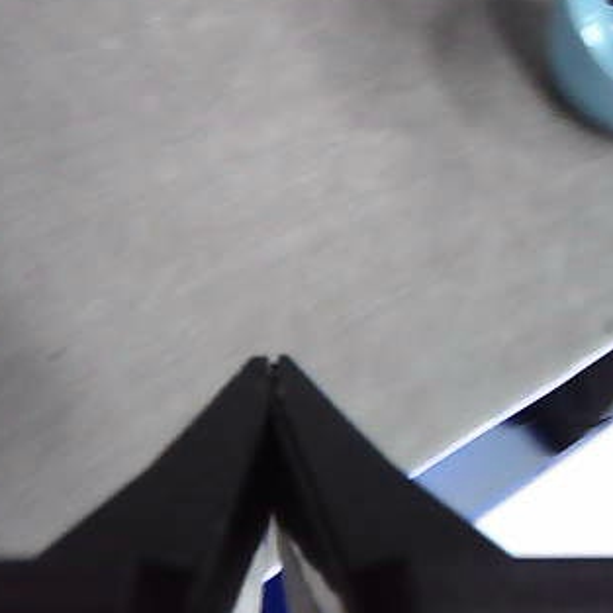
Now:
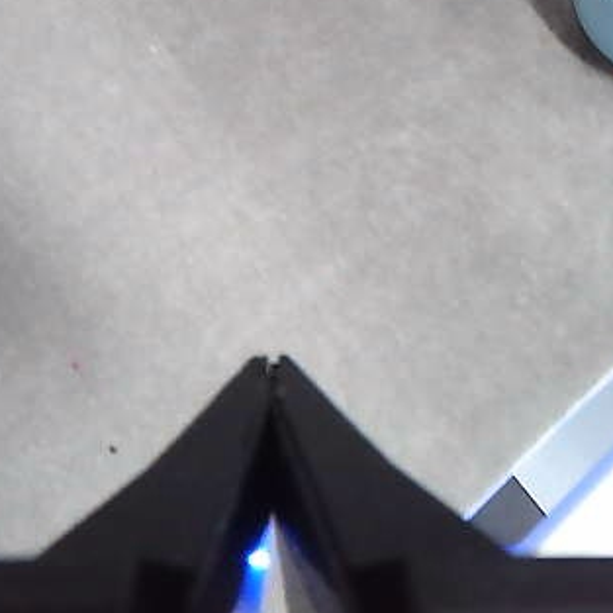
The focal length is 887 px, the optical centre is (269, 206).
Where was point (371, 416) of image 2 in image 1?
hidden
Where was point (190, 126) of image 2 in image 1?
[177, 91]
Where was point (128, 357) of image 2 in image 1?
[83, 281]
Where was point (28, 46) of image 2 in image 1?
out of view
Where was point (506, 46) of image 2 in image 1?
[481, 81]
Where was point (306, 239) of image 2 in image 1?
[272, 209]
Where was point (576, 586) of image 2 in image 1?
on the gripper
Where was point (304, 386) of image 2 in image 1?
on the gripper
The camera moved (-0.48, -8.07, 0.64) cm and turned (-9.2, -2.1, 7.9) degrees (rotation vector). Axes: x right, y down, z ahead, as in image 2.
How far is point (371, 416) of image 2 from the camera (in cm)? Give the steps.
Same point in image 1: hidden, so can't triangulate
Depth ≈ 37.7 cm
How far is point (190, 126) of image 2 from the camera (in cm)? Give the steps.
Same point in image 1: (177, 91)
Lens distortion: small
Without the rotation = (177, 91) rotated by (9.2, 2.1, -7.9) degrees = (182, -45)
Parallax in y = -45 - 126 = -171 px
Pixels from centre = -45 - 206 = -251 px
Depth = (focal length * move down - pixels from centre * move ahead) / parallax = (887 * (-8.07) - (-251) * 0.64) / (-171) = (-7158.09 - (-160.64)) / (-171) = -6997.45 / (-171) = 40.9 cm
